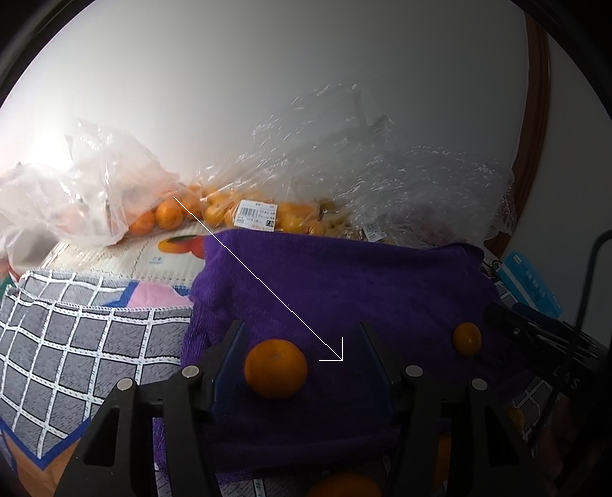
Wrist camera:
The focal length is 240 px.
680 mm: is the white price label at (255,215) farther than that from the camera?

Nope.

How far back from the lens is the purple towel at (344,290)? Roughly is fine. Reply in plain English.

About 241 mm from the camera.

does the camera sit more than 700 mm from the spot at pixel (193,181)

Nope.

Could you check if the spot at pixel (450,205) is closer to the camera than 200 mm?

Nope.

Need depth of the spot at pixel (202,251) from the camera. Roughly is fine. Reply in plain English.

Its depth is about 256 mm.

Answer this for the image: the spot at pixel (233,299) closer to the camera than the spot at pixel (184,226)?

Yep.

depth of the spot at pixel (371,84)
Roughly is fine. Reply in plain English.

Close to 287 mm.

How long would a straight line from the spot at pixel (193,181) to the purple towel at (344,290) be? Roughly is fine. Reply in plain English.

It comes to 267 mm.

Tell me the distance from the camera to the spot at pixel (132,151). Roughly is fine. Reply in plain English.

That's 181 mm.

